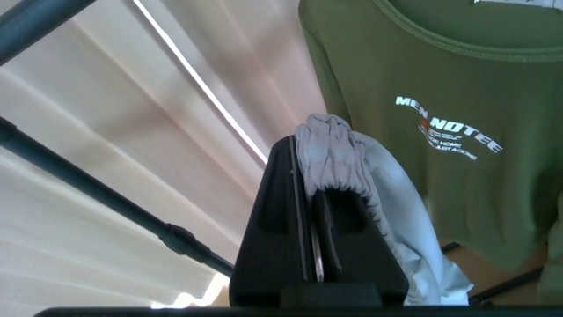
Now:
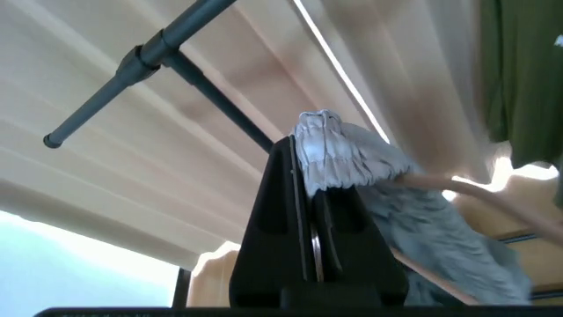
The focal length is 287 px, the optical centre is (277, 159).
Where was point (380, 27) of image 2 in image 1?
[264, 76]
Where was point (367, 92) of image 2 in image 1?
[259, 139]
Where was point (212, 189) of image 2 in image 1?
[91, 259]
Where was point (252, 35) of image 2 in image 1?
[126, 80]
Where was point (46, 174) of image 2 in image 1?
out of view
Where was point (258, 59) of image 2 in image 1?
[134, 106]
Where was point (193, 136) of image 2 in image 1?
[58, 197]
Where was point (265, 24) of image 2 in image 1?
[138, 68]
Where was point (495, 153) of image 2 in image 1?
hidden
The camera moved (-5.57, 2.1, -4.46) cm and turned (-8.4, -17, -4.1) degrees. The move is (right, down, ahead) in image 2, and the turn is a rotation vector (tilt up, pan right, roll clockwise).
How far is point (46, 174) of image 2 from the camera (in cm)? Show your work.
In image 1: out of view, so can't triangulate
Depth ≈ 94.3 cm
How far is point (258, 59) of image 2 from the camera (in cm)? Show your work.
In image 1: (134, 106)
Lens distortion: small
Corrected for the turn = (134, 106) rotated by (8.4, 17, 4.1) degrees = (231, 61)
Shift in x = 231 - 258 = -27 px
Pixels from centre = 231 - 277 = -46 px
Depth = (focal length * move right - pixels from centre * move ahead) / shift = (287 * (-5.57) - (-46) * (-4.46)) / (-27) = (-1598.59 - 205.16) / (-27) = -1803.75 / (-27) = 66.8 cm
